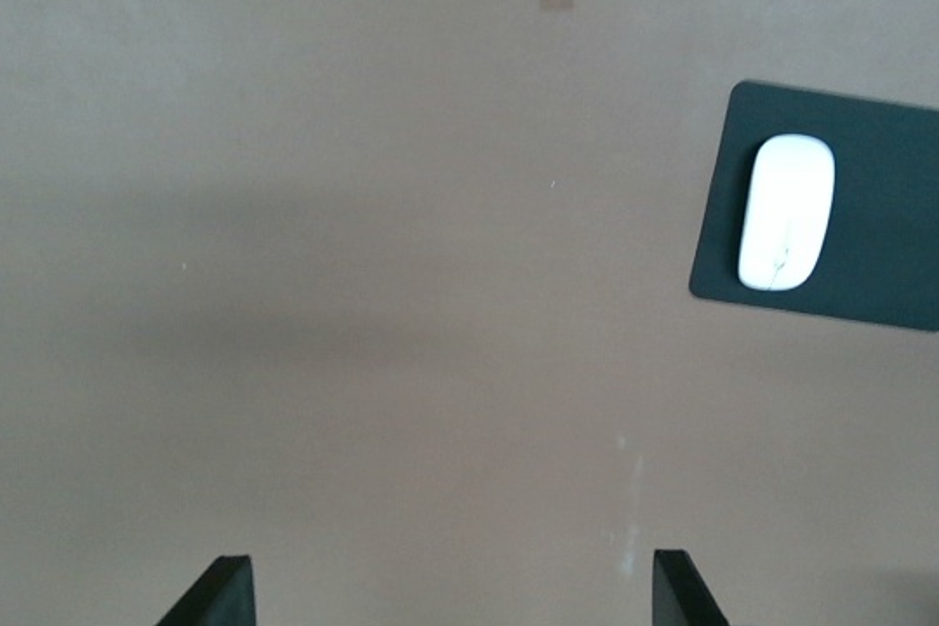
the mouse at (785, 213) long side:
11cm
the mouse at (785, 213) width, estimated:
6cm
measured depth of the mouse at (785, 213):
48cm
